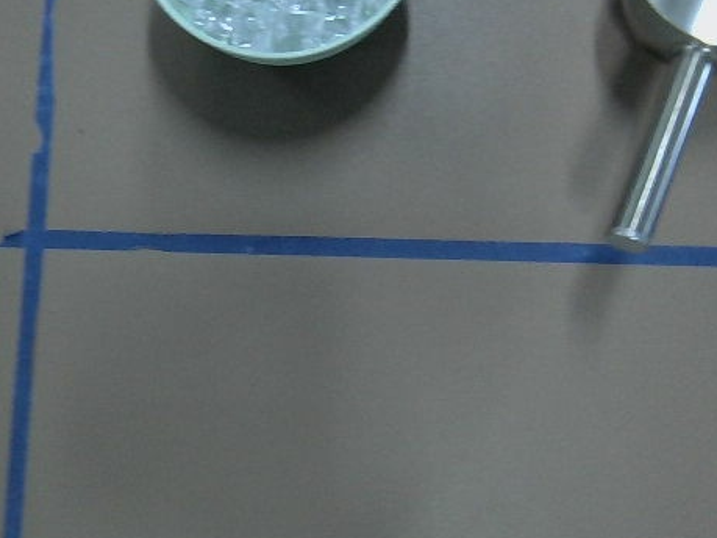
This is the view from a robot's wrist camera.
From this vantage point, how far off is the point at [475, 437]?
Approximately 36.4 cm

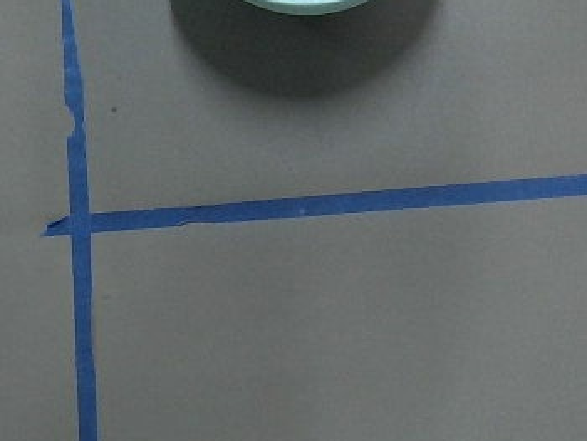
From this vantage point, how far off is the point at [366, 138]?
Approximately 38.6 cm

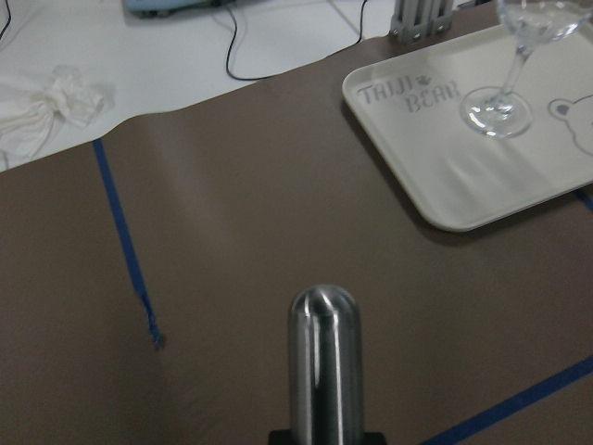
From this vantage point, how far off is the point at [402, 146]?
Approximately 42.9 cm

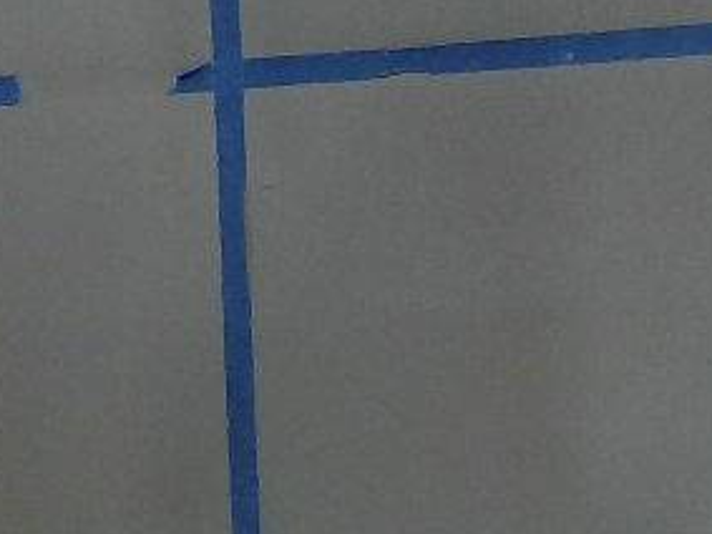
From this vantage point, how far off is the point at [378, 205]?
Approximately 37.7 cm

